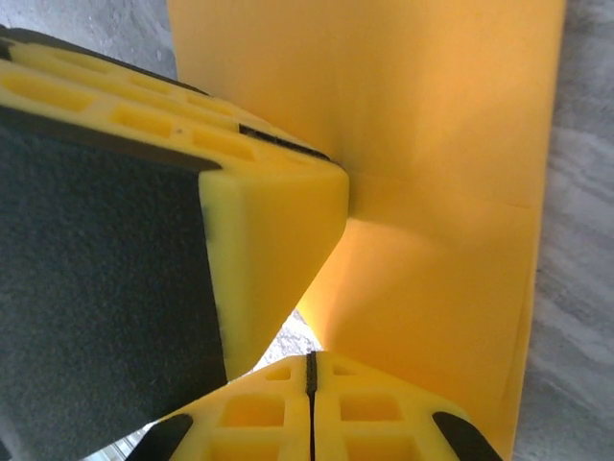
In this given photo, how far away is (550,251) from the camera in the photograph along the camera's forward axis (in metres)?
0.06

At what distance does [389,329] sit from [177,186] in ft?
0.20

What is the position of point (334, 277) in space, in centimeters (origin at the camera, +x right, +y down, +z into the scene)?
(0.6, 1.1, 9.3)

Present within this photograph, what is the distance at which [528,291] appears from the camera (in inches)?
2.57

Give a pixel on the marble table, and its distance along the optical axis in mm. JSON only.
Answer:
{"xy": [585, 288], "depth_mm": 60}

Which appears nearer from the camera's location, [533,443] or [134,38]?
[533,443]

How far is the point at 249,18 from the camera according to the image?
0.281 feet

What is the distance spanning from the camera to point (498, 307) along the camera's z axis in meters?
0.07

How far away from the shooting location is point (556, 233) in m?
0.06

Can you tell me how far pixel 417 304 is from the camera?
8.0 cm

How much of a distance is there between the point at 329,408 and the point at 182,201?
0.146 feet

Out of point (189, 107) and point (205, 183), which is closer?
point (205, 183)

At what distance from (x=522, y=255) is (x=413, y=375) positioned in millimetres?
38

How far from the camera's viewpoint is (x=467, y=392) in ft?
0.26

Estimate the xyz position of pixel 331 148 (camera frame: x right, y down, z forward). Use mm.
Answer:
(5, -18, 82)

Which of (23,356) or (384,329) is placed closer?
(23,356)

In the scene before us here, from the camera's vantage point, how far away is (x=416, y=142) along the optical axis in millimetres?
70

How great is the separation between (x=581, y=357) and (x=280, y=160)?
6.1 centimetres
